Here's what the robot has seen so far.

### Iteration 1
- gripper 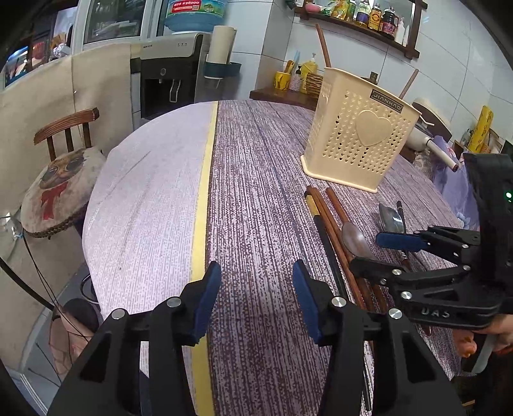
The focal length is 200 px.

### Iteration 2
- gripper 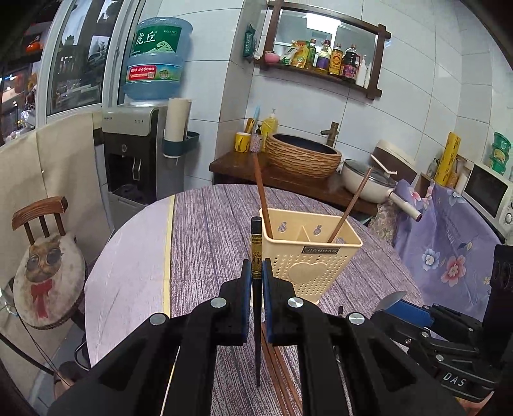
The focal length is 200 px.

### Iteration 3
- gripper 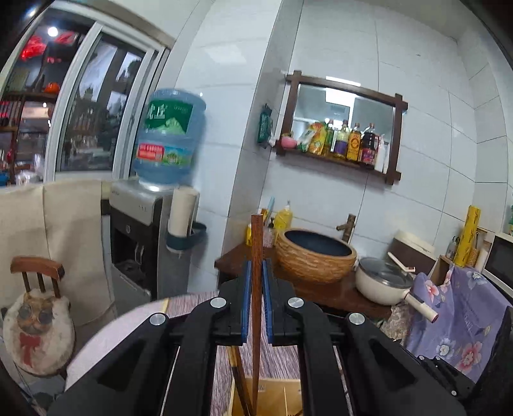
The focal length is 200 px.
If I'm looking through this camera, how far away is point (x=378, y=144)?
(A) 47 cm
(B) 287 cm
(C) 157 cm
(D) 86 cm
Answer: D
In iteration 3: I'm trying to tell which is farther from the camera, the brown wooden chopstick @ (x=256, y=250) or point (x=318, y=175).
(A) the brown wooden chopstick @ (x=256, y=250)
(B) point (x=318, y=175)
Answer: B
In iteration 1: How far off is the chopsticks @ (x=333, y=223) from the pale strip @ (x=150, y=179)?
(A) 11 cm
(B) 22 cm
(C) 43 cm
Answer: B
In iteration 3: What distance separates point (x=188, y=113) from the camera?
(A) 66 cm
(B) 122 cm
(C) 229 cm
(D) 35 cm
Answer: A
